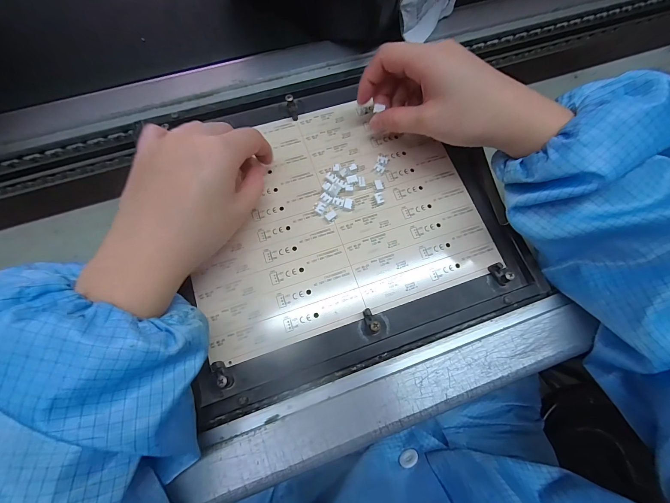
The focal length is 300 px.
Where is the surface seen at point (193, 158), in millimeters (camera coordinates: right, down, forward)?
(-86, -56, 181)

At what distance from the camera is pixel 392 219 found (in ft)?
0.894

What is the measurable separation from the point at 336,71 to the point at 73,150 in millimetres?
270

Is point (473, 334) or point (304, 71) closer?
point (473, 334)

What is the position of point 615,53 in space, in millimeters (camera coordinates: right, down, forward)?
(468, -330, 498)

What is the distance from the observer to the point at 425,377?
0.225m

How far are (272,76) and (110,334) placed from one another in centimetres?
28.1

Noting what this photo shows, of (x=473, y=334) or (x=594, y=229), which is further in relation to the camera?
(x=473, y=334)

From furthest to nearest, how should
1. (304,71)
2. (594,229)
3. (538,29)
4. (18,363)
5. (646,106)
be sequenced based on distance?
(538,29) > (304,71) > (594,229) > (646,106) > (18,363)

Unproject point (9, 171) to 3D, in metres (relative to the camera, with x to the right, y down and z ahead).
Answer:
(-0.310, -0.077, 0.284)

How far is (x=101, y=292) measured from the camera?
161 millimetres

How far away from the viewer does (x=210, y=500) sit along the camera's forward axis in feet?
0.641

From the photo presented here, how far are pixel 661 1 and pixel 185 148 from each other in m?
0.587

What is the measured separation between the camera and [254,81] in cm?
30.6

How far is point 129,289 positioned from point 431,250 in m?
0.225

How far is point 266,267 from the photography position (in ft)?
0.836

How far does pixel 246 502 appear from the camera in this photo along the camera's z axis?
0.400 m

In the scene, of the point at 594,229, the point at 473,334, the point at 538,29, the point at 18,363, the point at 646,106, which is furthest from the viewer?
the point at 538,29

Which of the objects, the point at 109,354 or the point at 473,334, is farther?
the point at 473,334

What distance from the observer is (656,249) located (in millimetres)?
198

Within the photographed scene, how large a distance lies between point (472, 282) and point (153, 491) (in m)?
0.261

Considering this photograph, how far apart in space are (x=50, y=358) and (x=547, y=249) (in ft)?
1.014

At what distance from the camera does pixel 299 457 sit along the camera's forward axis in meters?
0.206
